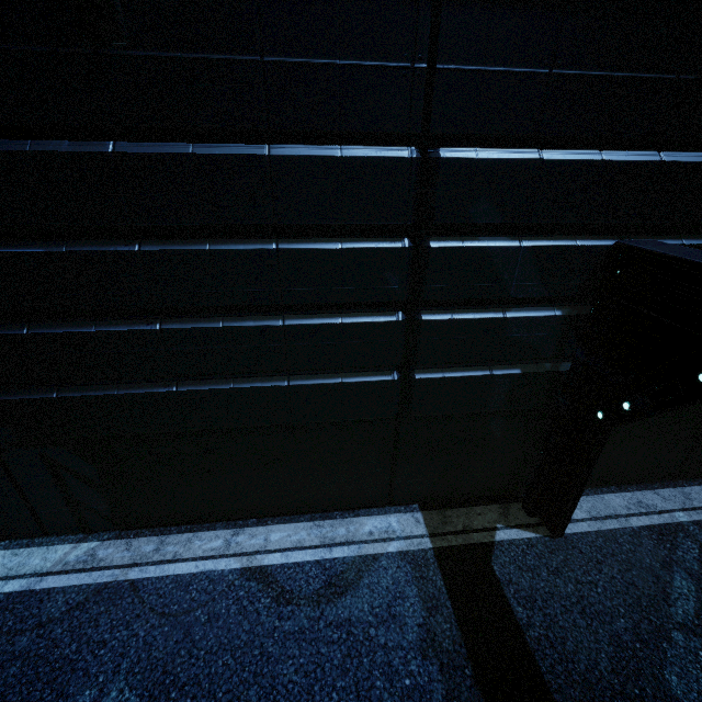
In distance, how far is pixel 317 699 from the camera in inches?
169

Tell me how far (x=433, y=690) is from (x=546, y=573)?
2.56m

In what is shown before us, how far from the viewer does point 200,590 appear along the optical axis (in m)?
5.35

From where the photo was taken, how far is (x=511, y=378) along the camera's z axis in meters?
5.32

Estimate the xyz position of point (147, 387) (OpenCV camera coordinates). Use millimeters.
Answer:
(-2747, 496, 4738)

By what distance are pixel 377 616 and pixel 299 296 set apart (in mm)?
4681

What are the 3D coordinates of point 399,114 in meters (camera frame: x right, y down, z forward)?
(0.52, -2.52, 3.75)

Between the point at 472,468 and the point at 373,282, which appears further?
the point at 472,468

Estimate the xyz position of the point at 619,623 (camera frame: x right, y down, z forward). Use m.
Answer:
(3.84, 3.91, 5.03)

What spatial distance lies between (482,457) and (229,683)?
16.1ft

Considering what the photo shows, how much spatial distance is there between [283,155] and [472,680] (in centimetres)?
664

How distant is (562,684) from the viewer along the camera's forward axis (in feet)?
14.5

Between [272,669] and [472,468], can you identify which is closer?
[272,669]

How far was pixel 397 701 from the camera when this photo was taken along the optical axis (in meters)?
4.27

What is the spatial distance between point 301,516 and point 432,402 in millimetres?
3352

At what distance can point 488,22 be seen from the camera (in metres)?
3.47

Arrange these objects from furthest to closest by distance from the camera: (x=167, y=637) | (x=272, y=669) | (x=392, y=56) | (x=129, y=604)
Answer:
1. (x=129, y=604)
2. (x=167, y=637)
3. (x=272, y=669)
4. (x=392, y=56)

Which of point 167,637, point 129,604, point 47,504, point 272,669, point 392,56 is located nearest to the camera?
point 392,56

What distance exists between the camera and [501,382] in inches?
210

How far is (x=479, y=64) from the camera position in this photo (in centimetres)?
362

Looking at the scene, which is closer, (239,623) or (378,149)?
(378,149)

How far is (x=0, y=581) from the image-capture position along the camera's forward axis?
5430mm

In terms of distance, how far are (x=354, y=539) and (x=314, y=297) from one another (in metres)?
4.34
